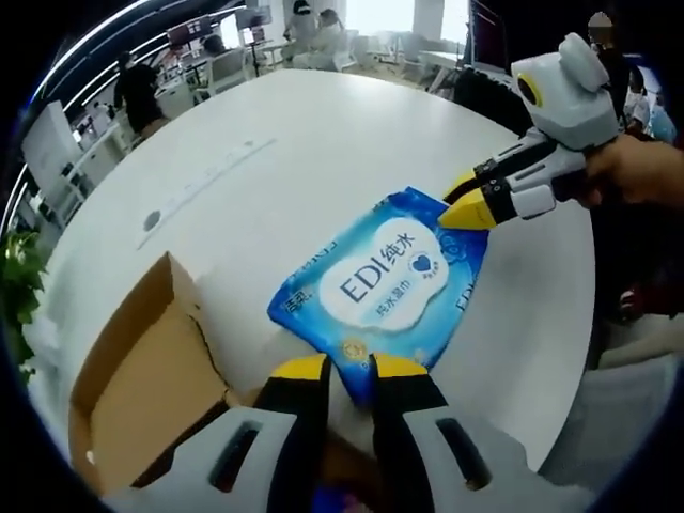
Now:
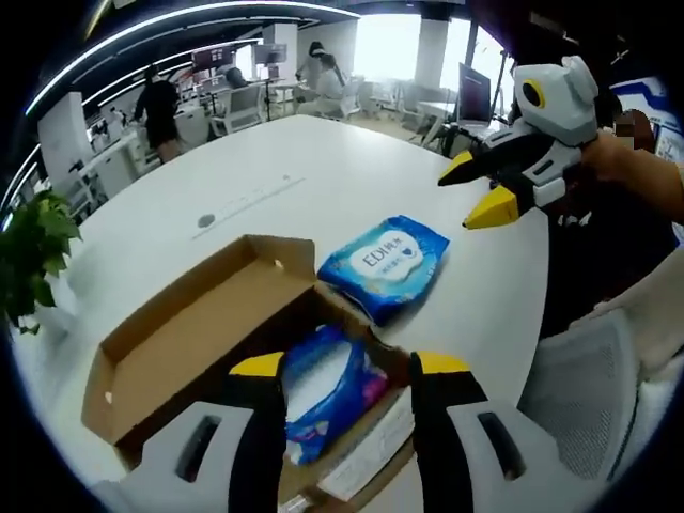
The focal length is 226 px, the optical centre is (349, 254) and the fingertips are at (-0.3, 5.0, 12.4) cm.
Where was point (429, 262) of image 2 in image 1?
[459, 282]
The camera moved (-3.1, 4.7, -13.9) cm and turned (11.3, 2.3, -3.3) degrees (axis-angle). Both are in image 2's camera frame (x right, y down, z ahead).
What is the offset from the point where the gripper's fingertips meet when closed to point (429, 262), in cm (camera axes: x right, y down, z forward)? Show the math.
Same point in image 1: (459, 282)
Lens distortion: small
Without the rotation = (459, 282) rotated by (-11.3, -2.3, 3.3) degrees = (450, 334)
Shift in y = 334 - 262 = 72 px
Pixels from centre = 334 - 254 = 80 px
Depth = (focal length * move down - pixels from centre * move ahead) / shift = (226 * 4.7 - 80 * (-13.9)) / 72 = (1062.2 - (-1112)) / 72 = 2174.2 / 72 = 30.2 cm
Right of the camera: about 11.0 cm
Down from the camera: about 1.0 cm
Offset = (right, down, depth) - fingertips = (11.0, 1.0, 30.2) - (-0.3, 5.0, 12.4) = (11.3, -4.0, 17.8) cm
Between the fingers? no
